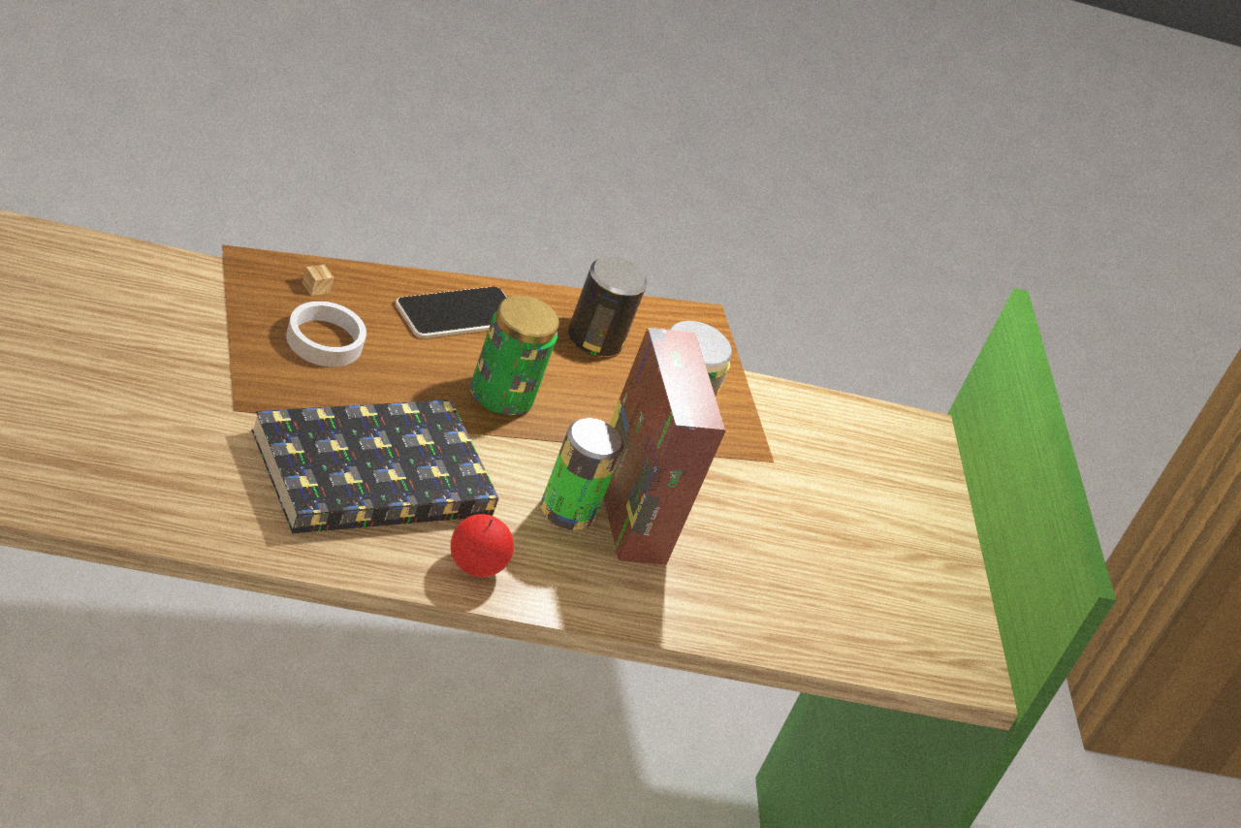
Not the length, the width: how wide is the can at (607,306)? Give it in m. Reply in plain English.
About 0.07 m, judging by the image.
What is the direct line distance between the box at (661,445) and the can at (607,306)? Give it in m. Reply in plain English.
I'd say 0.36 m.
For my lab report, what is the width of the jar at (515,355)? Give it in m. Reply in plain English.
0.08 m
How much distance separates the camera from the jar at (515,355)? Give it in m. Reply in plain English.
I'd say 2.48 m.
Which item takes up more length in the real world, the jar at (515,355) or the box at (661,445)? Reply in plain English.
The box, at its longest.
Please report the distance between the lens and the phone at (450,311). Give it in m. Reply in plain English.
It's 2.65 m away.
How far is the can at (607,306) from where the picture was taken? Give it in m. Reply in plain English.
Roughly 2.63 m from the viewpoint.
